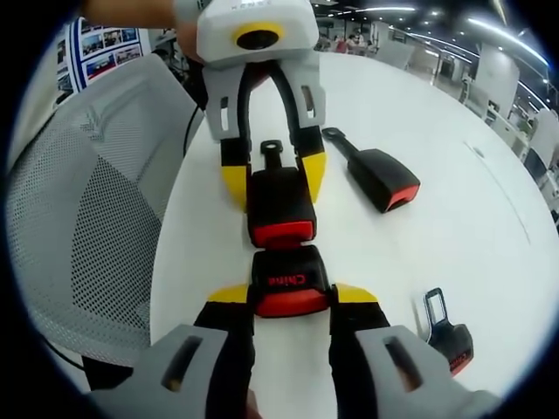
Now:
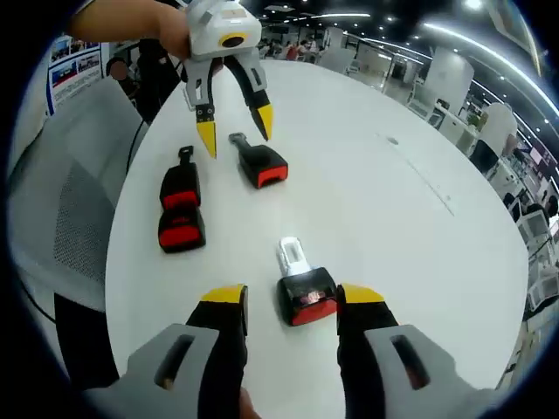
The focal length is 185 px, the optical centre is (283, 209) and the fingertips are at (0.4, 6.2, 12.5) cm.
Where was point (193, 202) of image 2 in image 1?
[306, 235]
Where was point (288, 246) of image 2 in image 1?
[434, 302]
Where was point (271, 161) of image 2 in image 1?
[401, 177]
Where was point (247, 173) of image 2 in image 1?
[367, 188]
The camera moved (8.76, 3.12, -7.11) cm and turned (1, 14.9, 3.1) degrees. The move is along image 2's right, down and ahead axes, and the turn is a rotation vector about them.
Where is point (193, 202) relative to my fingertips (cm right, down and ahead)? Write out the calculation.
In image 1: (306, 235)
Lens distortion: too large to triangulate
Estimated depth: about 19.5 cm
Right of the camera: about -10.3 cm
Down from the camera: about -0.8 cm
From the fingertips = (right, down, depth) - fingertips = (-10.3, -0.8, 19.5) - (0.4, 6.2, 12.5) = (-10.7, -7.0, 7.0) cm
Between the fingers? no
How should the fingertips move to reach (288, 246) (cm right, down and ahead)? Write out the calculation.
In image 1: (434, 302)
Lens distortion: too large to triangulate
Estimated depth: about 19.5 cm
Right of the camera = (x - centre x) * depth / focal length = (288 - 283) * 19.5 / 185 = 0.5 cm
Down from the camera = (y - centre y) * depth / focal length = (246 - 209) * 19.5 / 185 = 3.9 cm
From the fingertips = (right, down, depth) - fingertips = (0.5, 3.9, 19.5) - (0.4, 6.2, 12.5) = (0.1, -2.3, 7.0) cm
Between the fingers? no
